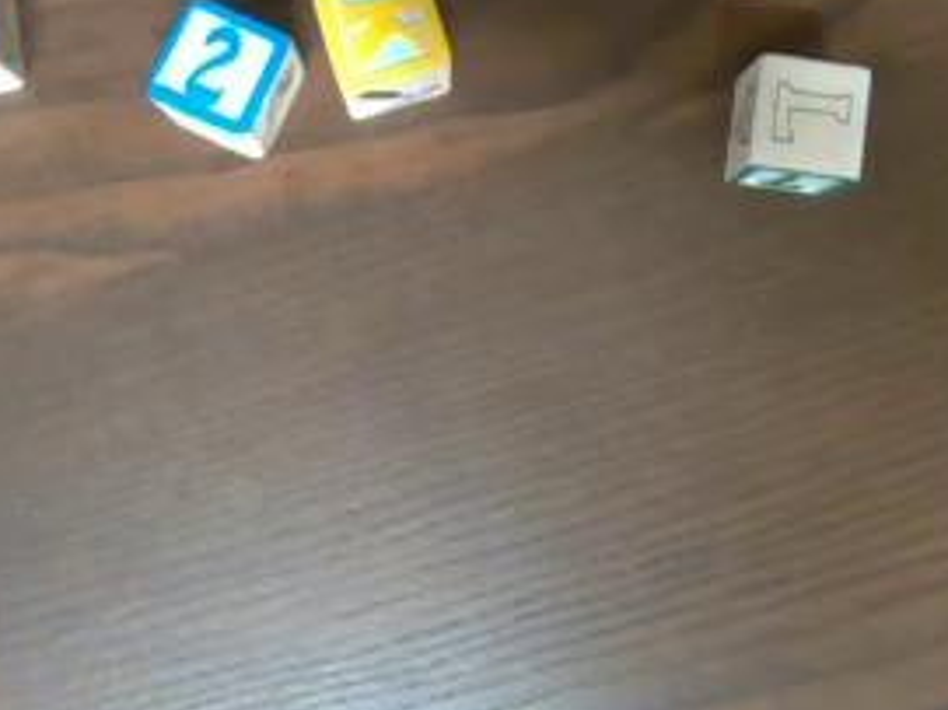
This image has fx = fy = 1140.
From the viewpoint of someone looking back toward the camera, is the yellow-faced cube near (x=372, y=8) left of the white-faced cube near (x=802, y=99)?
no
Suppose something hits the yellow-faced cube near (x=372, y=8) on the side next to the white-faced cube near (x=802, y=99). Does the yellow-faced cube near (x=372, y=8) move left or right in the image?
left
